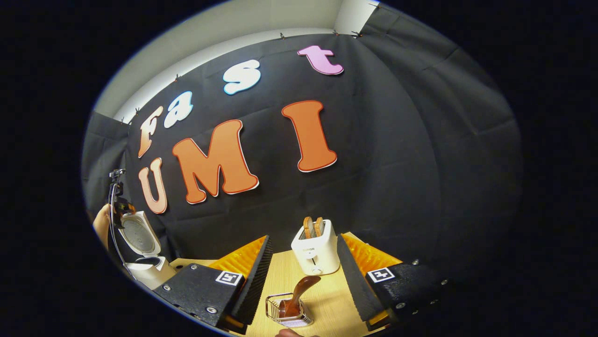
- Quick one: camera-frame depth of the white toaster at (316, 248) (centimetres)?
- Roughly 38.6 cm from the viewpoint.
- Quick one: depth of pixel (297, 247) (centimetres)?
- Roughly 40.0 cm from the viewpoint.
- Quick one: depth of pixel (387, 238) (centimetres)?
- Roughly 58.3 cm from the viewpoint.
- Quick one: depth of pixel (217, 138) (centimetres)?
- Roughly 54.0 cm from the viewpoint.
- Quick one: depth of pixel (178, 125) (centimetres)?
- Roughly 53.2 cm from the viewpoint.
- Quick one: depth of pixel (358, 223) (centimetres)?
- Roughly 67.8 cm from the viewpoint.
